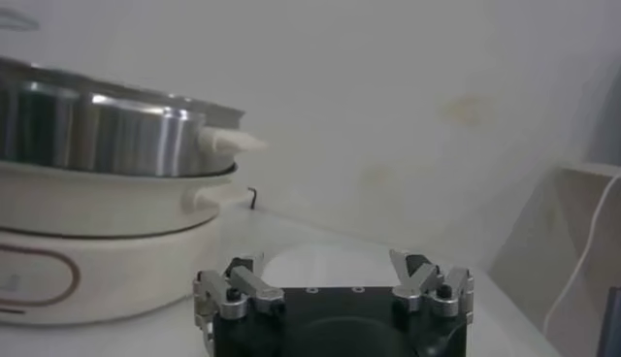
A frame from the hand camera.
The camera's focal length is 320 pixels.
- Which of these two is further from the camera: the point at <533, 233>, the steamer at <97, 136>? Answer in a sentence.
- It's the point at <533, 233>.
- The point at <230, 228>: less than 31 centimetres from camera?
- No
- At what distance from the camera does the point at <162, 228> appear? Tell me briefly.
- 30.5 centimetres from the camera.
